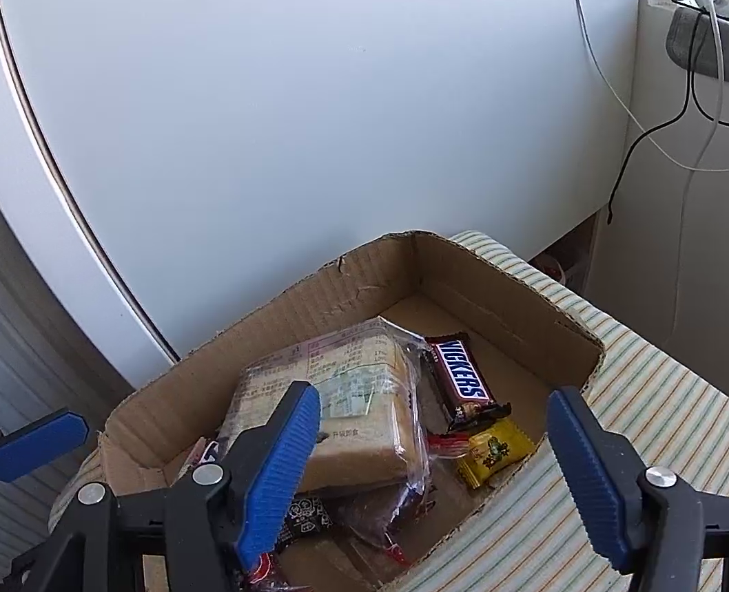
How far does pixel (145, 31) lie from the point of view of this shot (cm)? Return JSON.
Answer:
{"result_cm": 17.6}
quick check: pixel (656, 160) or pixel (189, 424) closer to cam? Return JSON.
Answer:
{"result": "pixel (189, 424)"}
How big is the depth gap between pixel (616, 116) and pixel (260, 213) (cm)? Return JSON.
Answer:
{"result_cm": 16.8}
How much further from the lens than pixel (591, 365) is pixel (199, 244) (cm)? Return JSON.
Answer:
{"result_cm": 6.8}
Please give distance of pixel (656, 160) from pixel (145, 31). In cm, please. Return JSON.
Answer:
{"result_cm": 56.9}
